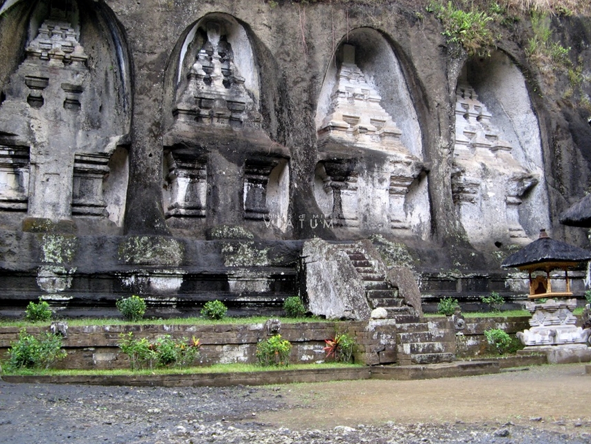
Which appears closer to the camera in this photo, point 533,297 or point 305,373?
point 305,373

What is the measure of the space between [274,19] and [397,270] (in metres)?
5.51

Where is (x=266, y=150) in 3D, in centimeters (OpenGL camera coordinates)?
(-50, 123, -1385)

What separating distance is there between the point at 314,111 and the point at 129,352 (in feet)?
21.9

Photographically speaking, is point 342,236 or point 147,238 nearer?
point 147,238

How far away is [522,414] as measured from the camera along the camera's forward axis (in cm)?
629

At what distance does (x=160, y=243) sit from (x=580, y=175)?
30.7 ft

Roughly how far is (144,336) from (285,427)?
3.98 meters

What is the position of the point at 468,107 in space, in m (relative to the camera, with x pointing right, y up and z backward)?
(3.83, 2.53, -17.63)

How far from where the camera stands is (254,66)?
14589 millimetres

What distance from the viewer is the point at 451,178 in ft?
54.5

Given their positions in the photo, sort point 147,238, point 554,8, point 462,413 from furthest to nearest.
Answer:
point 554,8
point 147,238
point 462,413

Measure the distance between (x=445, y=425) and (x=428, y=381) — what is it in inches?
136

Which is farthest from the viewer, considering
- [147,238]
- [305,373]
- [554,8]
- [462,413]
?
[554,8]

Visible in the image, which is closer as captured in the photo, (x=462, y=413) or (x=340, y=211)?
(x=462, y=413)

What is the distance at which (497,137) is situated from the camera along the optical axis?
58.3ft

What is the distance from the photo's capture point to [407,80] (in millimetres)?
15921

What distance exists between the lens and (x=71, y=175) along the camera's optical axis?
43.8ft

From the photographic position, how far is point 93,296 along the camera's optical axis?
38.4 feet

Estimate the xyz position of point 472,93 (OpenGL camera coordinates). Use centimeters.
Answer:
(393, 286, -1777)

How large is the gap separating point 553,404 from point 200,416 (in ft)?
9.76

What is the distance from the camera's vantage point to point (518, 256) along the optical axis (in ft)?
42.5

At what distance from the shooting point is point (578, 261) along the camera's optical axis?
12491 millimetres
